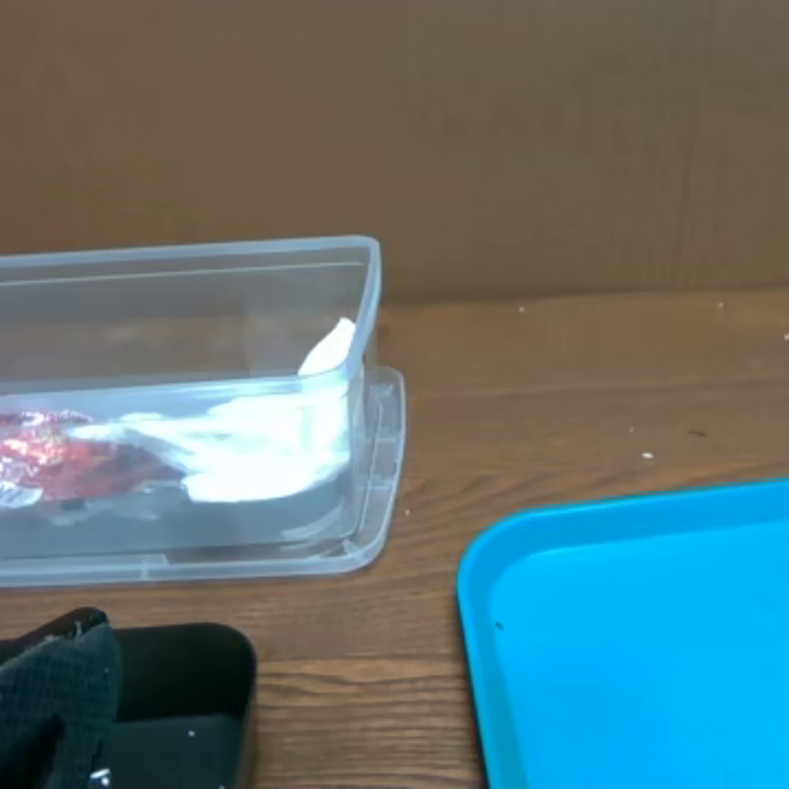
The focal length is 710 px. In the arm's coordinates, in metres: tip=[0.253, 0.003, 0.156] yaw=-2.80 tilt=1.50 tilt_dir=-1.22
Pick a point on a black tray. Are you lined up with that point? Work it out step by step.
Black tray: pixel (180, 744)
Going straight down, the gripper lands: below the picture
Offset right in the picture ≈ -0.111 m
Offset up in the picture ≈ 0.096 m
Picture right, in the arm's axes = (cos(yaw), sin(yaw)) = (cos(-2.80), sin(-2.80)) = (-0.942, -0.335)
Picture up, in the arm's axes = (-sin(yaw), cos(yaw)) = (0.335, -0.942)
Move = offset right × picture right + offset up × picture up = -0.111 × (-0.942, -0.335) + 0.096 × (0.335, -0.942) = (0.137, -0.053) m
Goal = tip + move = (0.253, 0.003) + (0.137, -0.053) = (0.390, -0.050) m
Length of the move = √(0.137² + (-0.053)²) = 0.147 m
Lined up (within 0.02 m)? 0.147 ≥ 0.02, so no
